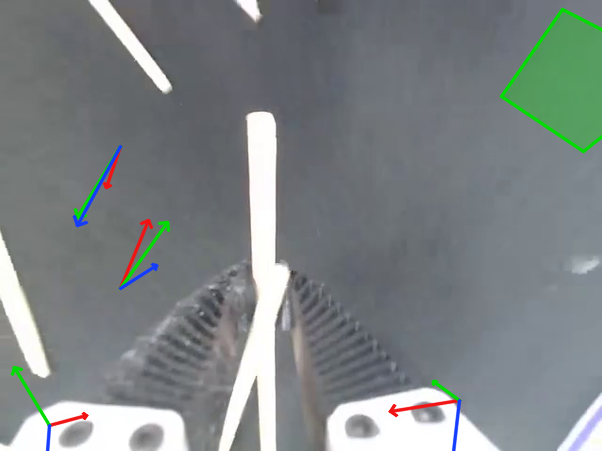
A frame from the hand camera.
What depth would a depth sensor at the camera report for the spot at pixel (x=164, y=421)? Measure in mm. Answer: 73 mm
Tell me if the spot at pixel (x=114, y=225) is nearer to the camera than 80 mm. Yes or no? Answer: no
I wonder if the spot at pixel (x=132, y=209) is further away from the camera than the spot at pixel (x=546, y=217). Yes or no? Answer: no
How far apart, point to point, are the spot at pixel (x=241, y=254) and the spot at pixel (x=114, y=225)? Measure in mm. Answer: 61 mm
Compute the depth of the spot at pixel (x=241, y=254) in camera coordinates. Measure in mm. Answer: 217 mm
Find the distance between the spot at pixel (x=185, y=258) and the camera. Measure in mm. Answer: 209 mm
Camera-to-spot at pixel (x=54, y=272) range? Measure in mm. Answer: 193 mm
